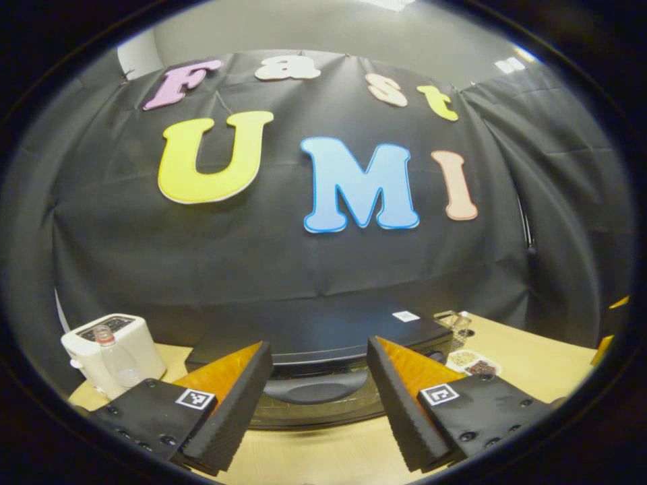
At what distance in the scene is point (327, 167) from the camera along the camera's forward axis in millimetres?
594

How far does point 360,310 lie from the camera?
0.36m

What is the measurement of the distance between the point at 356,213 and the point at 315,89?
573 millimetres

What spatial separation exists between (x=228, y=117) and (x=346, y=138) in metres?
0.39

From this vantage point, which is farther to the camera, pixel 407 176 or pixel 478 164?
pixel 478 164

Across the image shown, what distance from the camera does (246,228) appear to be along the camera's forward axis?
0.53 metres

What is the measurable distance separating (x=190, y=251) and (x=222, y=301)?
173 millimetres

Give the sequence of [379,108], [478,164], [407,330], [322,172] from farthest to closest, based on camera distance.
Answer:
1. [478,164]
2. [379,108]
3. [322,172]
4. [407,330]

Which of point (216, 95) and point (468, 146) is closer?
point (216, 95)

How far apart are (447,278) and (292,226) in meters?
0.56

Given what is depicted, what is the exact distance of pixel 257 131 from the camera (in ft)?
1.79

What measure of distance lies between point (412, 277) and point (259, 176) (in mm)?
570

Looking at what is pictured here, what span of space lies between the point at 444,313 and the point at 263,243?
1.798ft

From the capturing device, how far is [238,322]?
319mm

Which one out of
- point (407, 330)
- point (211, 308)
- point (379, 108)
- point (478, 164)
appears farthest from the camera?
point (478, 164)

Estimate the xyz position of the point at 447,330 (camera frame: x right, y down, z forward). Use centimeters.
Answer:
(17.8, 13.9, 24.4)

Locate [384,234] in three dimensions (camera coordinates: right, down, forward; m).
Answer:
(0.181, -0.029, 0.622)

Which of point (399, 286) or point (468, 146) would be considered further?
point (468, 146)

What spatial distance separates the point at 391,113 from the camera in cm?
68.3

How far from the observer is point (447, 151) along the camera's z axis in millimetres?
734

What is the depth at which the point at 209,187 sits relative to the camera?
1.636ft

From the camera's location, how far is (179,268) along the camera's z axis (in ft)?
1.56

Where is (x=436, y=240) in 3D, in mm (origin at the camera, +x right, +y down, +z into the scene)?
(384, -8, 662)
